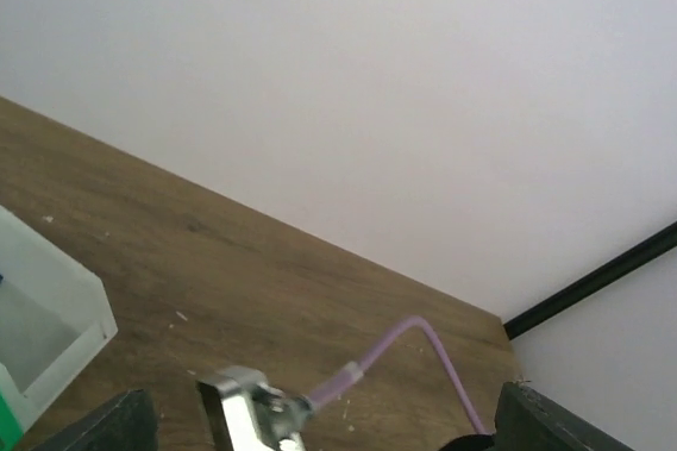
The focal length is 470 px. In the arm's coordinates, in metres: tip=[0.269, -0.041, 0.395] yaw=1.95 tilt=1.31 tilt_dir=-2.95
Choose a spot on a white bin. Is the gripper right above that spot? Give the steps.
White bin: at (31, 333)
Spot straight below the gripper: below the image
Gap right in the image ≈ -0.070 m
Gap up in the image ≈ 0.214 m
Image right, in the arm's axes = (cos(yaw), sin(yaw)) = (cos(1.95), sin(1.95)) = (-0.370, 0.929)
Image up, in the arm's axes = (-sin(yaw), cos(yaw)) = (-0.929, -0.370)
Move = gap right × image right + gap up × image up = -0.070 × (-0.370, 0.929) + 0.214 × (-0.929, -0.370) = (-0.173, -0.144) m
Goal = tip + move = (0.269, -0.041) + (-0.173, -0.144) = (0.096, -0.185) m
Distance to move = √((-0.173)² + (-0.144)²) = 0.225 m
Lined up (within 0.02 m)? 0.225 ≥ 0.02, so no
